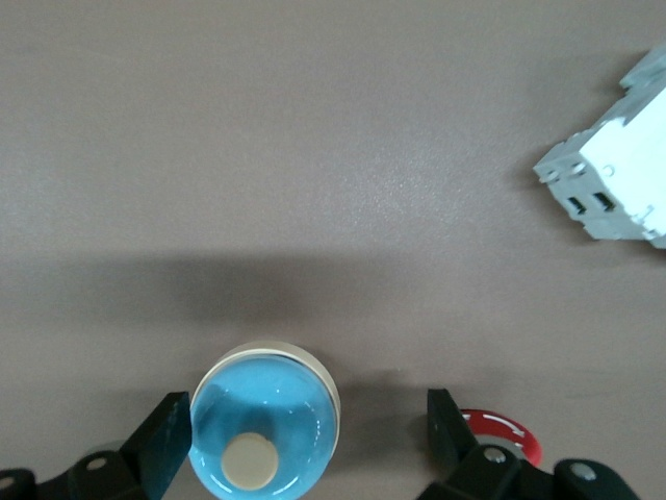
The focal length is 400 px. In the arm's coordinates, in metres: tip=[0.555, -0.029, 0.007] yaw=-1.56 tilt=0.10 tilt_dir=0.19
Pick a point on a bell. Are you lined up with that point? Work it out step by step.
Bell: at (263, 433)
Going straight down, the gripper lands at: (308, 398)
Error right in the picture ≈ -0.014 m
Error up in the picture ≈ -0.004 m
Picture right, in the arm's axes = (cos(yaw), sin(yaw)) = (cos(-1.56), sin(-1.56)) = (0.011, -1.000)
Picture up, in the arm's axes = (-sin(yaw), cos(yaw)) = (1.000, 0.011)
Move = error right * picture right + error up * picture up = -0.014 * (0.011, -1.000) + (-0.004) * (1.000, 0.011) = (-0.004, 0.014) m
Target = tip + move = (0.555, -0.029) + (-0.004, 0.014) = (0.551, -0.015) m
Distance to move = sqrt((-0.004)^2 + 0.014^2) = 0.015 m
Lined up (within 0.02 m)? 0.015 < 0.02, so yes
